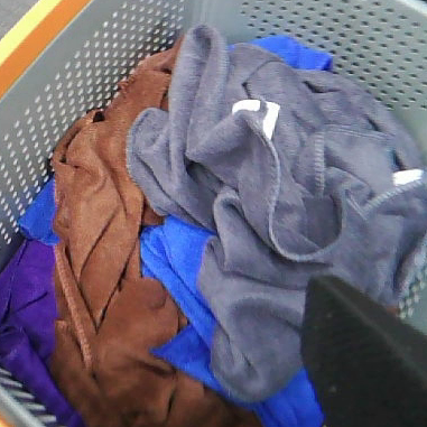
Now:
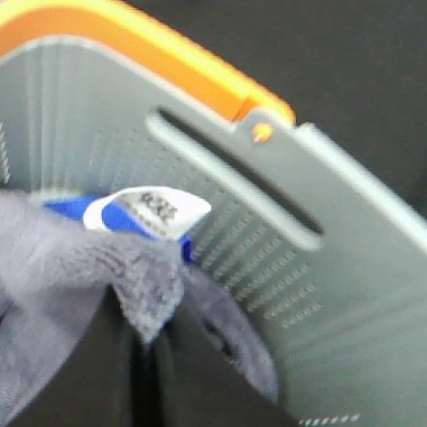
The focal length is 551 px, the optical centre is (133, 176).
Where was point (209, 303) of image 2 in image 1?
[357, 97]
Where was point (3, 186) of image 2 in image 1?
[176, 37]
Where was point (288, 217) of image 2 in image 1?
[423, 3]
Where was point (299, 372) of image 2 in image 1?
out of view
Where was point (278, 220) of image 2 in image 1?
[415, 5]
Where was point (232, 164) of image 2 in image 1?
out of view
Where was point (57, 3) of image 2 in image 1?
out of view
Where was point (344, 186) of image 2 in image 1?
out of view
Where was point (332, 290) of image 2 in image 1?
out of view
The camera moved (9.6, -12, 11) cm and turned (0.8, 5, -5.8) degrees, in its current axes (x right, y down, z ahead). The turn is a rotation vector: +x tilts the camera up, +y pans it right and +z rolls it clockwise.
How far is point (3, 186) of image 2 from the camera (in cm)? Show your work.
In image 1: (176, 37)
Lens distortion: small
With the camera's turn undone = (176, 37) rotated by (-0.8, -5, 5.8) degrees = (141, 48)
Disparity in x = 141 − 3 = 138 px
Pixels from centre = 141 − 133 = 8 px
Depth = (focal length × move right − pixels from centre × move ahead) ÷ disparity = (551 × 9.6 − 8 × 11) ÷ 138 = (5289.6 − 88) ÷ 138 = 5201.6 ÷ 138 = 37.7 cm
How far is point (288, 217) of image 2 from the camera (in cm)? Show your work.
In image 1: (423, 3)
Lens distortion: small
With the camera's turn undone = (423, 3) rotated by (-0.8, -5, 5.8) degrees = (378, 45)
Disparity in y = 45 − 217 = -172 px
Pixels from centre = 45 − 176 = -131 px
Depth = (focal length × move down − pixels from centre × move ahead) ÷ disparity = (551 × (-12) − (-131) × 11) ÷ (-172) = (-6612 − (-1441)) ÷ (-172) = -5171 ÷ (-172) = 30.1 cm
